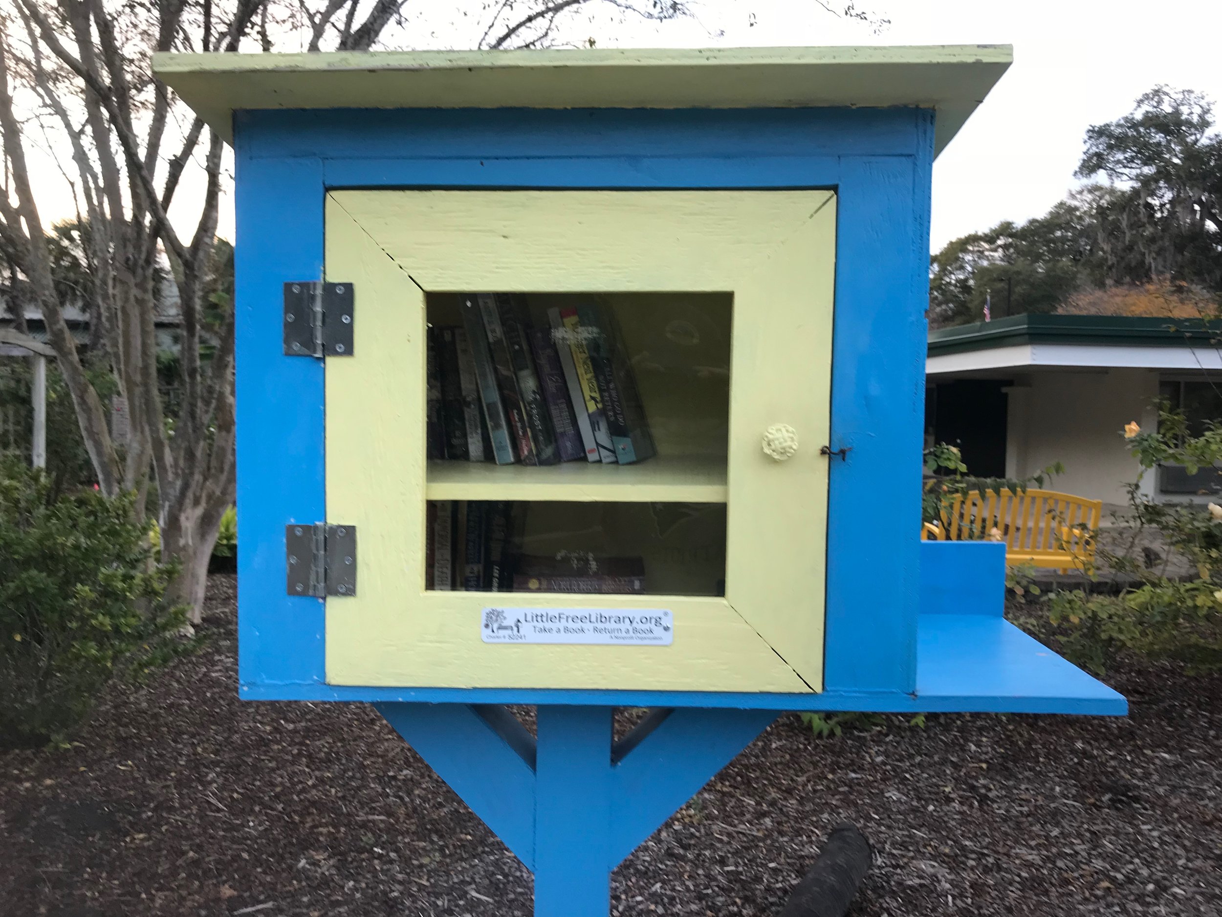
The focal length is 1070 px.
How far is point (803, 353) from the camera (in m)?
0.92
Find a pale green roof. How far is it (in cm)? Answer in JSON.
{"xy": [593, 82], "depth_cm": 88.0}
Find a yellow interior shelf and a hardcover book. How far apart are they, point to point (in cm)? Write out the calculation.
Yellow interior shelf: pixel (584, 480), depth ≈ 99.0 cm
Hardcover book: pixel (506, 378), depth ≈ 105.0 cm
Difference across the image ≈ 12.7 cm
Depth difference = 105.0 − 99.0 = 6.0 cm
Total distance = √(difference across the image² + depth difference²) = √(12.7² + 6.0²) = 14.0 cm
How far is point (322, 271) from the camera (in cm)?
92.5
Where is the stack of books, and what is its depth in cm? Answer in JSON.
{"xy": [533, 387], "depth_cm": 105.7}
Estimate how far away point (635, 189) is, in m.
0.92
